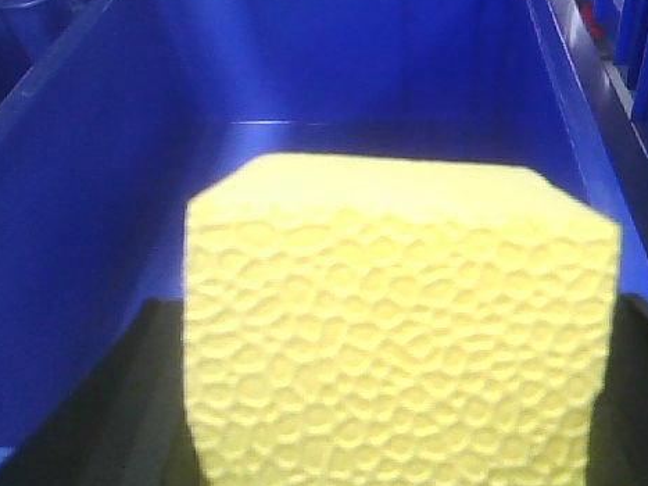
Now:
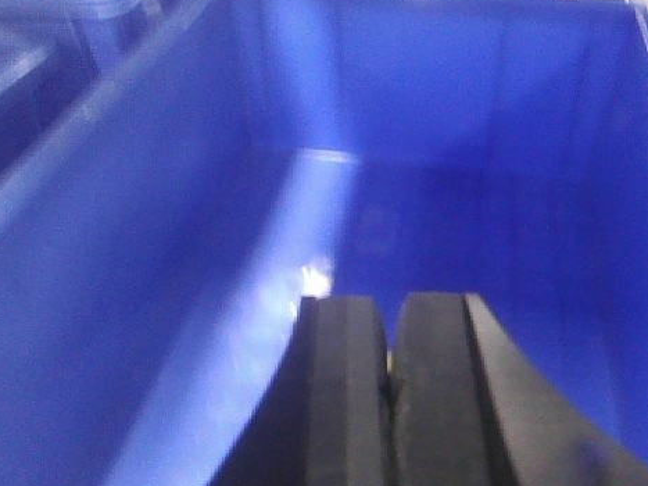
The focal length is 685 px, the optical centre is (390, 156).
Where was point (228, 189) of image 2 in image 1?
[167, 160]
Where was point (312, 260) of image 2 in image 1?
hidden
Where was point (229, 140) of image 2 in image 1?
[163, 115]
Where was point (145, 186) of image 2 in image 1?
[85, 159]
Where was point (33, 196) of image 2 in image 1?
out of view
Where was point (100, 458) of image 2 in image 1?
hidden
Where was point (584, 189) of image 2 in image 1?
[493, 126]
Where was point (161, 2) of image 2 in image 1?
out of view
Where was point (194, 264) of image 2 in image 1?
[142, 229]
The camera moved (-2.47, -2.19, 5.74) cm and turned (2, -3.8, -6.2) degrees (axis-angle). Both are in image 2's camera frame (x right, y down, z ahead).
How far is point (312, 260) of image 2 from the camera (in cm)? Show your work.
Same point in image 1: hidden, so can't triangulate
Estimated depth ≈ 52.6 cm
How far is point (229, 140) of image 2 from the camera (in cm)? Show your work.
Same point in image 1: (163, 115)
Lens distortion: small
Without the rotation = (163, 115) rotated by (-2, 3.8, 6.2) degrees = (217, 118)
Parallax in y = 118 - 140 = -22 px
Pixels from centre = 118 - 156 = -38 px
Depth = (focal length * move down - pixels from centre * move ahead) / parallax = (685 * (-2.19) - (-38) * 5.74) / (-22) = (-1500.15 - (-218.12)) / (-22) = -1282.03 / (-22) = 58.3 cm
